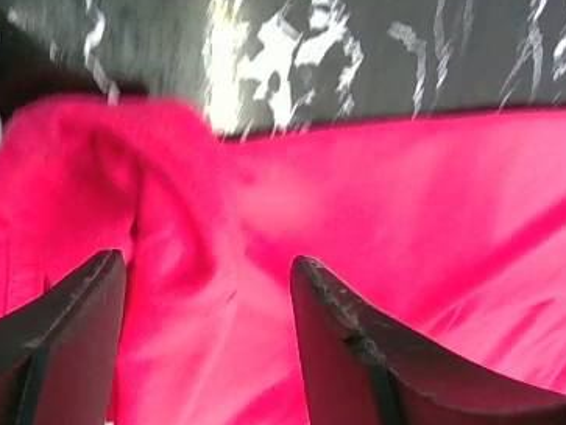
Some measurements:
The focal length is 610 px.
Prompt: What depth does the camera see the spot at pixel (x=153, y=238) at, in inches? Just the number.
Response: 6.7

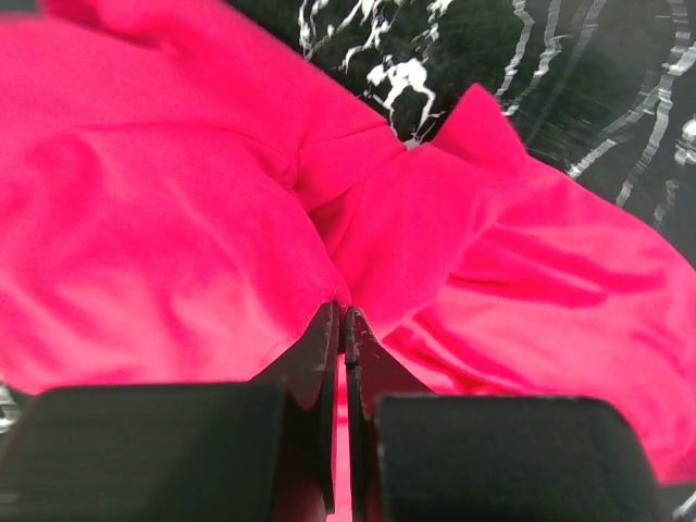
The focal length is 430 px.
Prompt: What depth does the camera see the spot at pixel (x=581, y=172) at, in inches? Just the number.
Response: 7.8

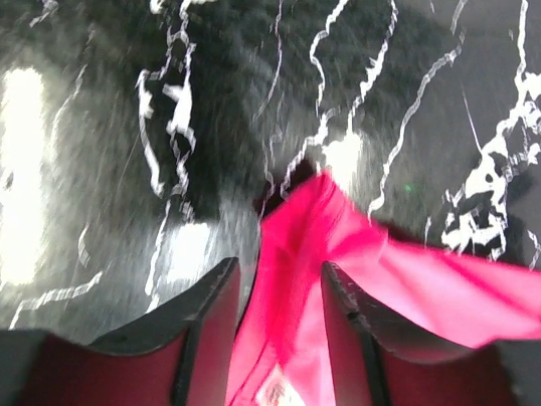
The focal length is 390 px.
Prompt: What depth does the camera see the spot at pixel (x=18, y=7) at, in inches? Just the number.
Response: 4.7

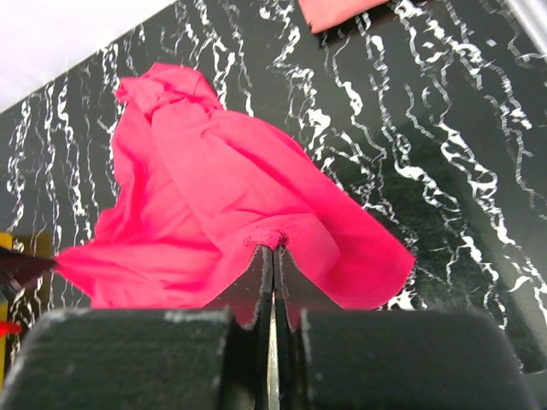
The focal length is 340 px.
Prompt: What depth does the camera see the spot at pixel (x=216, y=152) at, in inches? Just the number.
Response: 18.0

